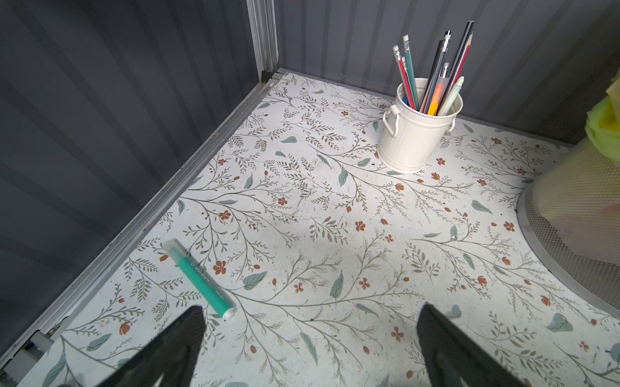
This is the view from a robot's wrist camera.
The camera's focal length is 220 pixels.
Prompt: If the gripper moves 30 centimetres in the direction it points, is it still short of the green marker @ x=207, y=288, or not? Write 1 for yes and 0 for no.
Response: 0

Prompt: You're trying to reach the green marker @ x=207, y=288. Move left or right?
Response: Should be left.

